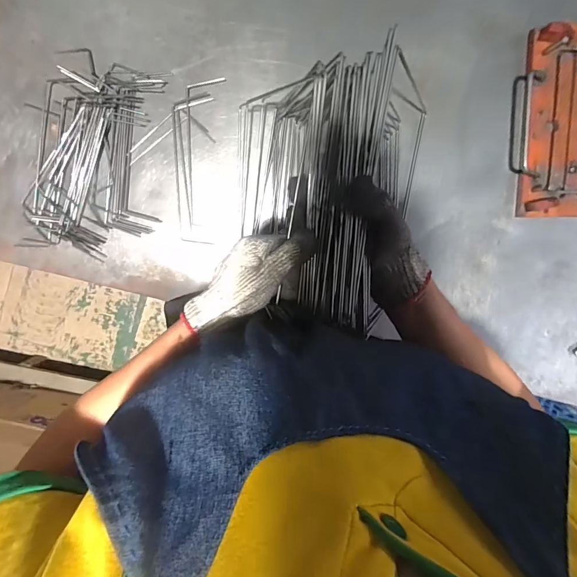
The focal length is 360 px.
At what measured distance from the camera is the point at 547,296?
56.7cm

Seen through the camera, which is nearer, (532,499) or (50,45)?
(532,499)

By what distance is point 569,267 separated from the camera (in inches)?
22.00

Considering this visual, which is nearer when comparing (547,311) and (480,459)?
(480,459)

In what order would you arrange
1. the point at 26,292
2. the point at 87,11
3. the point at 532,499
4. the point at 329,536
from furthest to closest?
the point at 26,292
the point at 87,11
the point at 532,499
the point at 329,536

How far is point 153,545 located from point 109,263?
0.47m

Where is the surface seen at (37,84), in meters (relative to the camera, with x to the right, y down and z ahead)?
(-0.371, -0.302, 0.493)

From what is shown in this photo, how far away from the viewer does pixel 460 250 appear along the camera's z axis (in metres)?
0.55

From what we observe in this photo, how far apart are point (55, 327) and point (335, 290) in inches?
50.18

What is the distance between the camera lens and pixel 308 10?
480mm

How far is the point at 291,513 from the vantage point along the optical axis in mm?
172

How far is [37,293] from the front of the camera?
4.099 feet

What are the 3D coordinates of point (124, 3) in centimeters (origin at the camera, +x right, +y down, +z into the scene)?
(-23.8, -41.2, 48.9)

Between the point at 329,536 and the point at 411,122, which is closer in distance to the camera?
the point at 329,536

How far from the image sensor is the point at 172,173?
1.716ft

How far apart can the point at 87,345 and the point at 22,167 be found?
92.1 cm

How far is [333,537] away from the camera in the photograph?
0.540 feet

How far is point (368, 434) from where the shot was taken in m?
0.21

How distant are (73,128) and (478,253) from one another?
62.0 cm

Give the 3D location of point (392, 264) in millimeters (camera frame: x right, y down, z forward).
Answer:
(102, -26, 378)

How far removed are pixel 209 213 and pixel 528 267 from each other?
1.548 ft

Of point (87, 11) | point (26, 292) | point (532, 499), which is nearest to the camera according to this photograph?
point (532, 499)

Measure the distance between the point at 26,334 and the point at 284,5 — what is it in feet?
4.45
